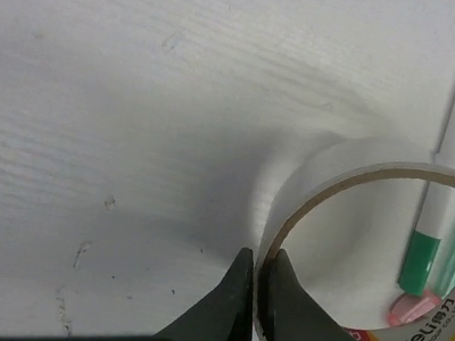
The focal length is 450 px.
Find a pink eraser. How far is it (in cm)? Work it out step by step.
Pixel: (410, 306)
Opposite edges: (386, 319), (433, 293)
Size in pixels = √((433 − 386)² + (319 − 293)²) = 54 px
True size ≈ 2.6 cm
Distance from the camera = focal length × true size / size in pixels = 450 × 2.6 / 54 = 21.7 cm
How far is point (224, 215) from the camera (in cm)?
17.8
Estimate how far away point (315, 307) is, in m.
0.093
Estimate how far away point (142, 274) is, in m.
0.174
